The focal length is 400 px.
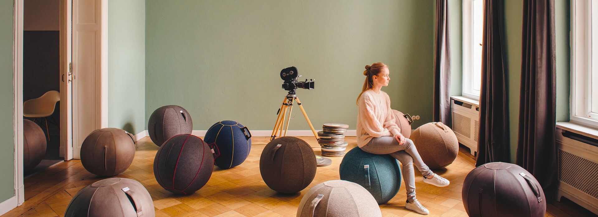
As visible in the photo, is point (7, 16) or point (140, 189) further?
point (7, 16)

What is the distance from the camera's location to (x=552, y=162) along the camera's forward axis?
3.01m

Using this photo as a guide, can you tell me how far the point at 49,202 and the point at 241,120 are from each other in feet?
11.0

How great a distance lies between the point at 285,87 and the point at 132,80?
2243 mm

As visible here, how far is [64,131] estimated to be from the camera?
14.2 ft

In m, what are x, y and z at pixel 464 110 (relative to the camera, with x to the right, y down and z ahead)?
(2.07, 0.03, 4.95)

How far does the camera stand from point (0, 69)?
2691 mm

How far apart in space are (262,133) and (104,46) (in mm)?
2558

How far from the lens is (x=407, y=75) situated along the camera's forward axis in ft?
20.1

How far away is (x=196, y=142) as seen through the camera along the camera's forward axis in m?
3.15

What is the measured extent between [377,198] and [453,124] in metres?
3.04

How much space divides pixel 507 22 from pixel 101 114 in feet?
14.5

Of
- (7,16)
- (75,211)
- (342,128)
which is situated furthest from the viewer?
(342,128)

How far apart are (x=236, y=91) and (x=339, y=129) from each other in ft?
6.94

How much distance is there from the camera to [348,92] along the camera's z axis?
614 cm

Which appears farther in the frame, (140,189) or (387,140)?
(387,140)

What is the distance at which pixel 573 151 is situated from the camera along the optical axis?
2.86 metres

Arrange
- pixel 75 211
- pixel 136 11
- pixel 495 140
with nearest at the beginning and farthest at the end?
1. pixel 75 211
2. pixel 495 140
3. pixel 136 11

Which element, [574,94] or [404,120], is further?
[404,120]

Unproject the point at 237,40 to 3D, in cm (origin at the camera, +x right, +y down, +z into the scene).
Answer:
(-94, -104, 604)

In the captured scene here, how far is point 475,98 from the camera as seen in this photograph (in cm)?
500

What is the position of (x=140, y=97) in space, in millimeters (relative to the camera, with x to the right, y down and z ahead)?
(-2353, -160, 5871)

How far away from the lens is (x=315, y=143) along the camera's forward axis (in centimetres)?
553
